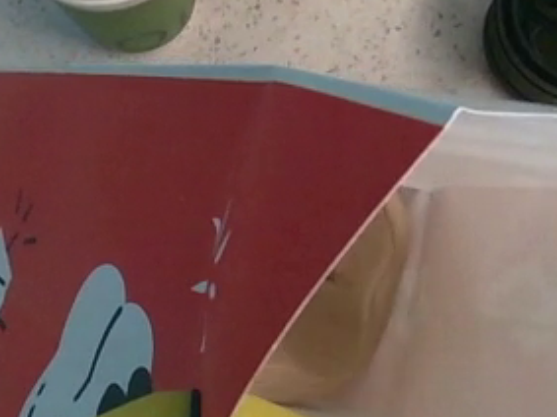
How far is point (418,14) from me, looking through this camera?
0.421 m
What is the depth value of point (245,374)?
0.081 m
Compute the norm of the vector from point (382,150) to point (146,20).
0.288 m
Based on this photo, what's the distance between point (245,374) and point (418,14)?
0.370 m
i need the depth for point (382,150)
0.078 m
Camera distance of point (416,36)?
0.419 m
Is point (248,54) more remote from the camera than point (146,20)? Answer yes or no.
yes
